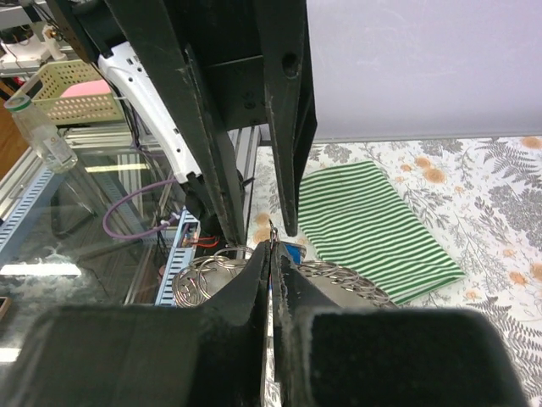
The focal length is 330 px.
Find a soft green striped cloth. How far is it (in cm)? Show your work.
Pixel: (360, 226)
Endpoints: (316, 172), (416, 296)
Span in the image = √((416 − 316)² + (296 − 172)²) = 159 px
Real span ≈ 27.6 cm
Distance from the camera = focal length × real span ÷ span in the image = 330 × 27.6 ÷ 159 = 57.3 cm
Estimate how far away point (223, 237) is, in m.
0.577
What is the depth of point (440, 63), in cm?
66.2
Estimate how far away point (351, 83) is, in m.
0.706
